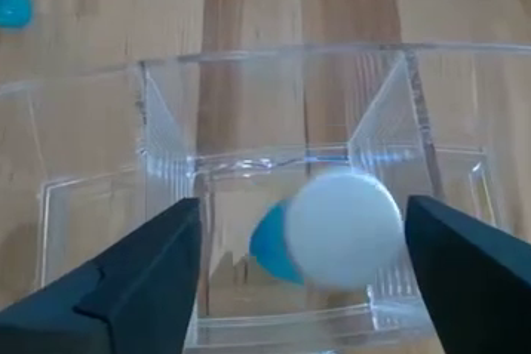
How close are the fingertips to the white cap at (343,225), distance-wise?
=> 2.6 cm.
